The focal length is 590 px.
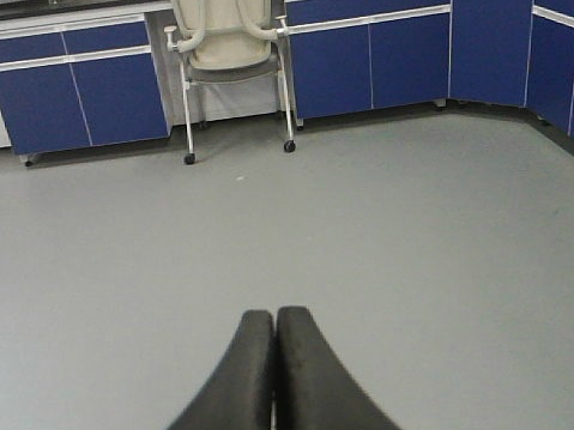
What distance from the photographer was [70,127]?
2909 millimetres

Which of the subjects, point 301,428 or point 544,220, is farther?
point 544,220

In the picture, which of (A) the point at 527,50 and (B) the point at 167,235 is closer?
(B) the point at 167,235

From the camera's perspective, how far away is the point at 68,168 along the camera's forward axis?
9.580 feet

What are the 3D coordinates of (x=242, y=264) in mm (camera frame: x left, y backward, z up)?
(145, -1938, -160)

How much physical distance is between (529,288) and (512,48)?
1459 millimetres

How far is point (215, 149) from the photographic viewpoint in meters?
2.956

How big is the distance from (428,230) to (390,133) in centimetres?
98.2

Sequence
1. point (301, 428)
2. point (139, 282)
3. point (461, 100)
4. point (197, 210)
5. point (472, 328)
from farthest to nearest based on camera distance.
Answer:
1. point (461, 100)
2. point (197, 210)
3. point (139, 282)
4. point (472, 328)
5. point (301, 428)

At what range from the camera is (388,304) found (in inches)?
65.93

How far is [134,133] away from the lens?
2.959m

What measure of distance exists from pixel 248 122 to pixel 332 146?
67.0 cm

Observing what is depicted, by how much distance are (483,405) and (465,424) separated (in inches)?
2.85

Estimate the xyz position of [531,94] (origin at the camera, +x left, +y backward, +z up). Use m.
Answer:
(-1.120, -2.743, 0.557)

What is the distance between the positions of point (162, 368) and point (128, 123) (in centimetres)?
170.6

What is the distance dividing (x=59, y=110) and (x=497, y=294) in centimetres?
219.7

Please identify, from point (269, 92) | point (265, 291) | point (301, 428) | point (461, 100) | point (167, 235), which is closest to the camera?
point (301, 428)

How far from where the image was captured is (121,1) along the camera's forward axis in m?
2.668

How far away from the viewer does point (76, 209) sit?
2.484 metres

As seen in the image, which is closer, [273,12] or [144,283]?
[144,283]

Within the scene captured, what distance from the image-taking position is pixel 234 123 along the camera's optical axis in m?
3.297

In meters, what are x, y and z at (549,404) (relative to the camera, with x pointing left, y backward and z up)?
(-0.570, -1.322, -0.411)

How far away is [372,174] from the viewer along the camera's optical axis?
2473 mm
